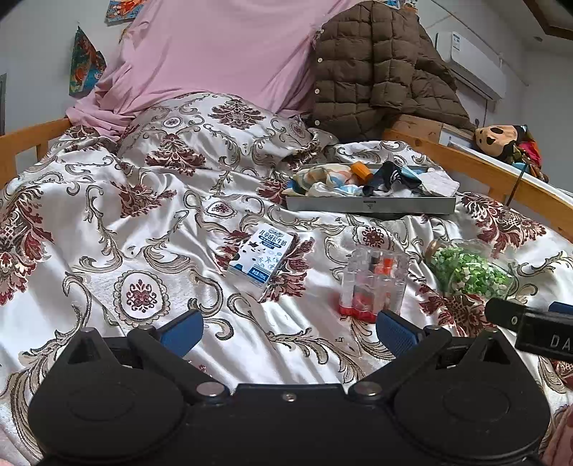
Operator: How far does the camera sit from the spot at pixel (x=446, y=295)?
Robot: 35.6 centimeters.
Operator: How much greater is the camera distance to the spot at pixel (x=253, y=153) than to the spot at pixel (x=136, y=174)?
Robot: 15.8 centimeters.
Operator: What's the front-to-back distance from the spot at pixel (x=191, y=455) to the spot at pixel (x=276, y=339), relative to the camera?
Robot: 22.1 centimeters.
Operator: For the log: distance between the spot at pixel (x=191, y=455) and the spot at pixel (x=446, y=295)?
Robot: 41.2 centimeters.
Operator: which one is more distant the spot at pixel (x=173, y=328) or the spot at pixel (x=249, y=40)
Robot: The spot at pixel (x=249, y=40).
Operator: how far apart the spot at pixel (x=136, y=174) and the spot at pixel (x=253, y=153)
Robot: 30.9 centimeters.
